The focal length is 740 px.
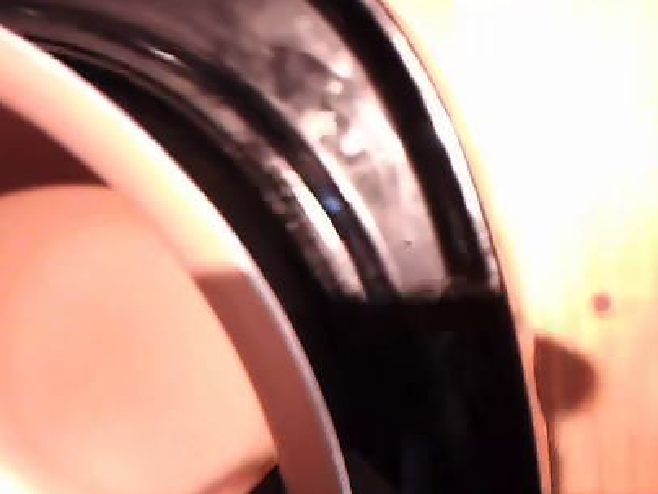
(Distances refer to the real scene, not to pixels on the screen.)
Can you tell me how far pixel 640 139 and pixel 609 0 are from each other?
0.176 feet

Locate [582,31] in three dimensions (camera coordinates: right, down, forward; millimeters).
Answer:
(96, -81, 295)

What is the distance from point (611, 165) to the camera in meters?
0.291

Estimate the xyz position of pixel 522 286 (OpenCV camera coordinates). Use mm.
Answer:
(76, 16, 296)

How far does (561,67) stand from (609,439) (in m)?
0.145

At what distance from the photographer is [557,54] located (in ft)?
0.970

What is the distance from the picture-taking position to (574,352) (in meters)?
0.292

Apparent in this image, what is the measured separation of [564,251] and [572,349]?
0.038m

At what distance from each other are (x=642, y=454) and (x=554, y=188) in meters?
0.108

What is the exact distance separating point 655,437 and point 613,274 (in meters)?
0.065

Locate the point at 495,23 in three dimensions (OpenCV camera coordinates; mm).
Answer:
(65, -87, 300)

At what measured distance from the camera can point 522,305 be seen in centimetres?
29.6

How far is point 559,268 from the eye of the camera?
293 mm

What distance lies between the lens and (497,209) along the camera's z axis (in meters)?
0.298

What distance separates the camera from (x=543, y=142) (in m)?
0.296

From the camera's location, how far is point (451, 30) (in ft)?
0.992

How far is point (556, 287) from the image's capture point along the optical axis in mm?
294
